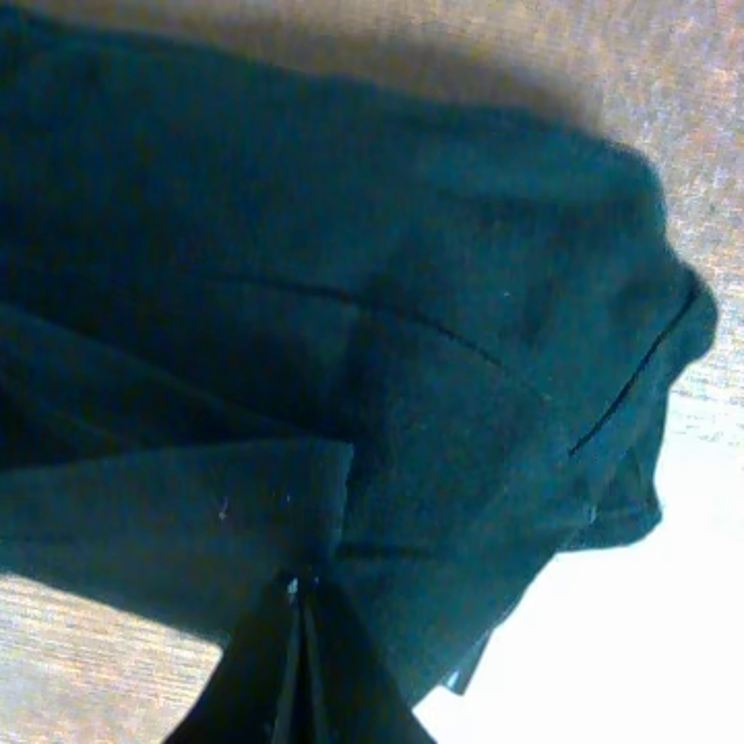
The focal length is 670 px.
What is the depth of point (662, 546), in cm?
16.9
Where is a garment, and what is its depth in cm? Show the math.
Location: (143, 319)
Endpoints: (106, 599), (200, 47)
Size in pixels = √((200 - 106)² + (599 - 47)²) = 560 px
True size ≈ 13.7 cm
Distance = focal length × true size / size in pixels = 670 × 13.7 / 560 = 16.4 cm
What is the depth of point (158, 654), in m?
0.179
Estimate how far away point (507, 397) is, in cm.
16.1
